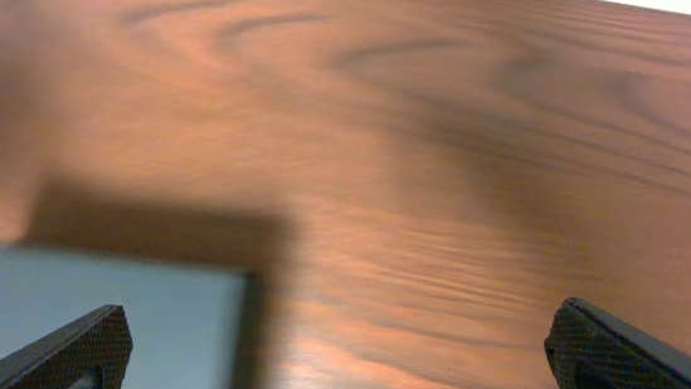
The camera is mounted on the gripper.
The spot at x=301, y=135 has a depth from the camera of 32.9 cm.
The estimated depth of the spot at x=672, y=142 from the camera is 33.3 cm.
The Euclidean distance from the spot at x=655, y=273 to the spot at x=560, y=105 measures 14.3 cm.
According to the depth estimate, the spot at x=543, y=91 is 34.0 cm from the camera.
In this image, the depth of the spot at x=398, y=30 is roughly 34.9 cm.
